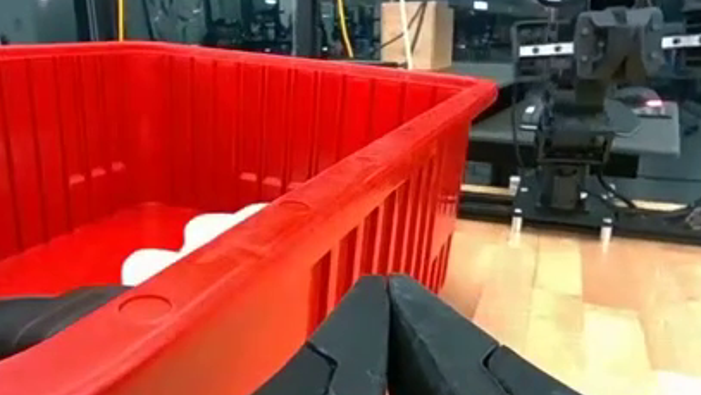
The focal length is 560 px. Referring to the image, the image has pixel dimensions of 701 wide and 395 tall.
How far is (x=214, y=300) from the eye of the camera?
12.0cm

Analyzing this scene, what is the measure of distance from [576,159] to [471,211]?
0.152 meters

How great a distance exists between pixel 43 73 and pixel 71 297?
0.294 metres

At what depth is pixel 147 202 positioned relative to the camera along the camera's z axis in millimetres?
717

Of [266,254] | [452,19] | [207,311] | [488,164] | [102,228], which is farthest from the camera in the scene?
[452,19]

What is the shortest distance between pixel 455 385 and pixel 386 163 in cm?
18.8

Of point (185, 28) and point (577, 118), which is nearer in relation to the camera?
point (577, 118)

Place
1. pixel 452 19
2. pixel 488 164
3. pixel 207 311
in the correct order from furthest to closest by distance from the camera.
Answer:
pixel 452 19 > pixel 488 164 > pixel 207 311

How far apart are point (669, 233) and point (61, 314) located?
26.78 inches

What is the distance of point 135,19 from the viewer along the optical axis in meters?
4.369

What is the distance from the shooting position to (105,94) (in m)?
0.636

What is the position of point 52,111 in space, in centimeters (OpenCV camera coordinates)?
(-31.2, -9.0, 57.0)

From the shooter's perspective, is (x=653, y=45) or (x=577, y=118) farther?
(x=577, y=118)

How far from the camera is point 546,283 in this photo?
0.588m

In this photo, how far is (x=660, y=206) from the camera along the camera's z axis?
2.686 ft

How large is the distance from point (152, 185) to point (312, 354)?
27.36 inches

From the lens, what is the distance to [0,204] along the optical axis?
53.1 centimetres

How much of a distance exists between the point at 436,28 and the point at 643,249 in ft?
2.843

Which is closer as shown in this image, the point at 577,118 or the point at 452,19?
the point at 577,118

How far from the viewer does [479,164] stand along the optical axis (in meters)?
1.111

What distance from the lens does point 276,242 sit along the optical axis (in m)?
0.153

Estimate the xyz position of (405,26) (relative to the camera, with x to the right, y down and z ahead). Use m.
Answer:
(0.132, -0.414, 1.364)

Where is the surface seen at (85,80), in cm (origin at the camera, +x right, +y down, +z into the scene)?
(-29.3, -12.9, 60.5)
